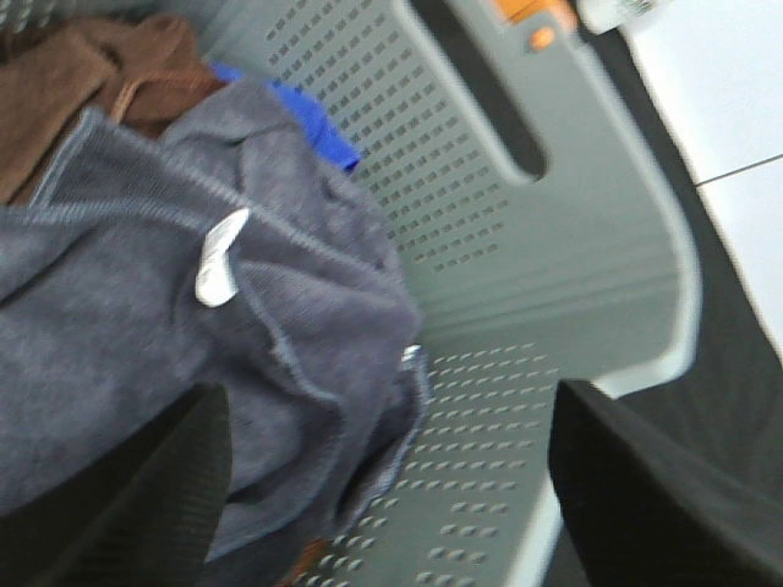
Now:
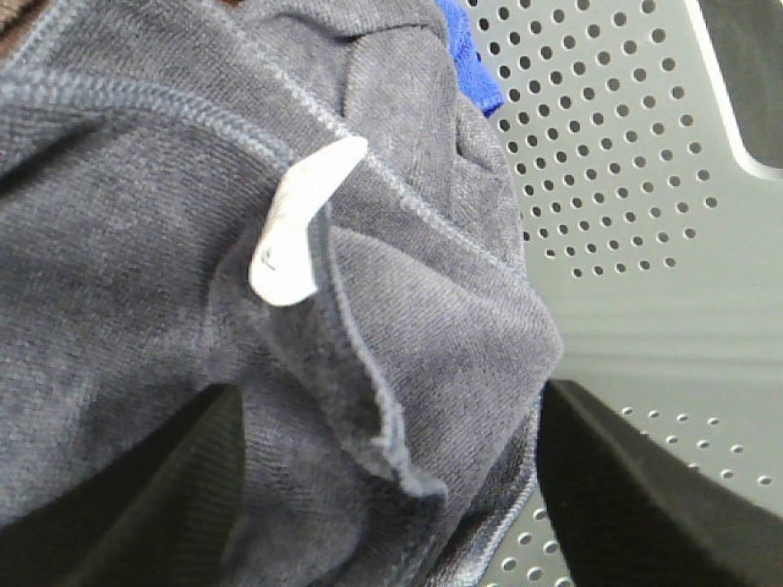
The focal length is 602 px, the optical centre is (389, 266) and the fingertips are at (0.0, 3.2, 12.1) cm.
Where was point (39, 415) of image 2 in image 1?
[84, 402]
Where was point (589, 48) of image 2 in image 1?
[404, 116]
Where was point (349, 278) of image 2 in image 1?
[264, 292]
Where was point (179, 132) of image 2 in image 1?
[140, 223]
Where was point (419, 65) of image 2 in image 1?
[285, 150]
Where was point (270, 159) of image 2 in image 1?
[198, 227]
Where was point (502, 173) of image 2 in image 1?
[365, 208]
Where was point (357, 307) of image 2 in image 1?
[273, 309]
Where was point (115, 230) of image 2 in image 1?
[112, 285]
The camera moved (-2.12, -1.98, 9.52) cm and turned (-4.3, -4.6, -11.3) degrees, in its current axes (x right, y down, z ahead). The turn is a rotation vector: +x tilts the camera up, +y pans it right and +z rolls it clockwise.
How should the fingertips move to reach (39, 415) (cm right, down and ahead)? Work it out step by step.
Match in image 1: (84, 402)
Lens distortion: small
Without the rotation = (84, 402) rotated by (4.3, 4.6, 11.3) degrees = (130, 297)
Parallax in y = 297 − 415 = -118 px
Pixels from centre = 297 − 266 = 31 px
Depth = (focal length × move down − pixels from centre × move ahead) / parallax = (602 × (-1.98) − 31 × 9.52) / (-118) = (-1191.96 − 295.12) / (-118) = -1487.08 / (-118) = 12.6 cm
Right of the camera = (x − centre x) × depth / focal length = (39 − 389) × 12.6 / 602 = -7.3 cm
Down from the camera = (y − centre y) × depth / focal length = (415 − 266) × 12.6 / 602 = 3.1 cm
Offset = (right, down, depth) − fingertips = (-7.3, 3.1, 12.6) − (0.0, 3.2, 12.1) = (-7.3, -0.1, 0.5) cm
Would the fingertips close on that exact spot? no
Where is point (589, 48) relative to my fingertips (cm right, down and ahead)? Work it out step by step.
Match in image 1: (404, 116)
Lens distortion: small
Without the rotation = (404, 116) rotated by (4.3, 4.6, 11.3) degrees = (488, 77)
Parallax in x = 488 − 589 = -101 px
Pixels from centre = 488 − 389 = 99 px
Depth = (focal length × move right − pixels from centre × move ahead) / parallax = (602 × (-2.12) − 99 × 9.52) / (-101) = (-1276.24 − 942.48) / (-101) = -2218.72 / (-101) = 22.0 cm
Right of the camera = (x − centre x) × depth / focal length = (589 − 389) × 22.0 / 602 = 7.3 cm
Down from the camera = (y − centre y) × depth / focal length = (48 − 266) × 22.0 / 602 = -8.0 cm
Offset = (right, down, depth) − fingertips = (7.3, -8.0, 22.0) − (0.0, 3.2, 12.1) = (7.3, -11.2, 9.9) cm
Would the fingertips close on that exact spot? no
